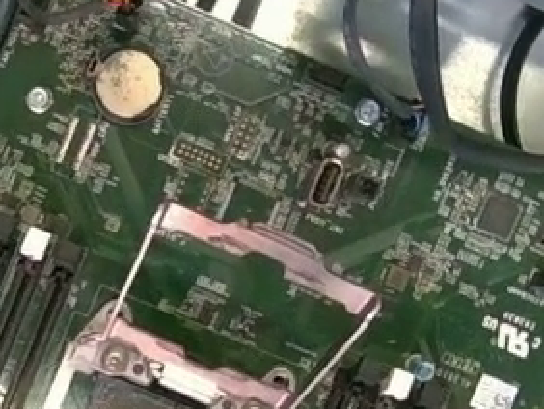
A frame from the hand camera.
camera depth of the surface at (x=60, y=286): 22.5 centimetres
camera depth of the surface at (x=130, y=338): 22.2 centimetres
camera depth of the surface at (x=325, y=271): 24.4 centimetres
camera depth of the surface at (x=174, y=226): 23.7 centimetres
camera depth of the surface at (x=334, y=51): 26.3 centimetres
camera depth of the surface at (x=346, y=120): 24.9 centimetres
